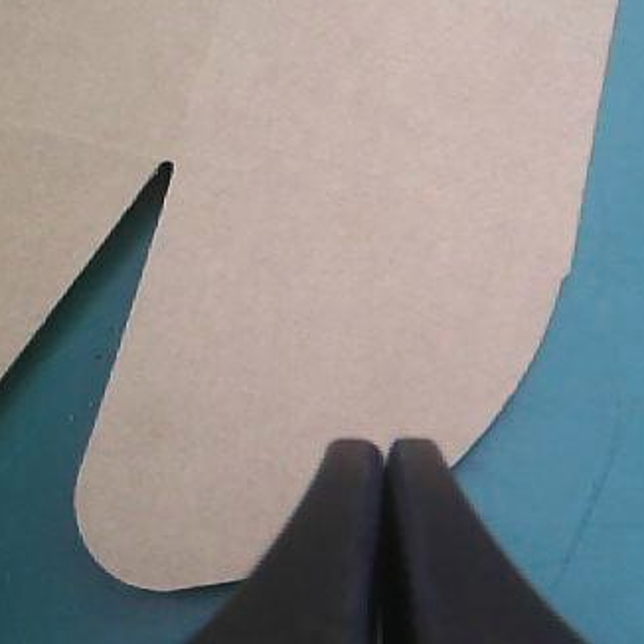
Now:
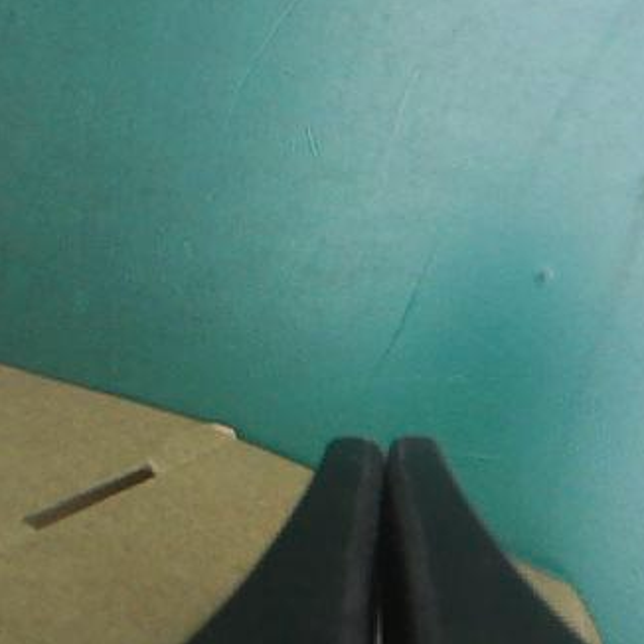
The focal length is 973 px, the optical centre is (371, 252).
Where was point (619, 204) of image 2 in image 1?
out of view
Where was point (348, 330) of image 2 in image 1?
out of view
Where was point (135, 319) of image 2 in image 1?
out of view
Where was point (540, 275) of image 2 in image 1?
out of view
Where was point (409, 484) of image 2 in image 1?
on the gripper
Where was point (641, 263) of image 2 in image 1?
out of view
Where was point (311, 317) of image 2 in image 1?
out of view
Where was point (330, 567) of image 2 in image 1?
on the gripper
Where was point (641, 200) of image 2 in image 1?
out of view
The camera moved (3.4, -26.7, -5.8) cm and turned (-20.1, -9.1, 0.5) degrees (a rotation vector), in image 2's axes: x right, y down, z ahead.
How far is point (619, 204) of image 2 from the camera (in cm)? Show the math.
In image 1: out of view, so can't triangulate
Depth ≈ 26.9 cm
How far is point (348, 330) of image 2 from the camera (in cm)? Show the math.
In image 1: out of view, so can't triangulate
Depth ≈ 28.0 cm
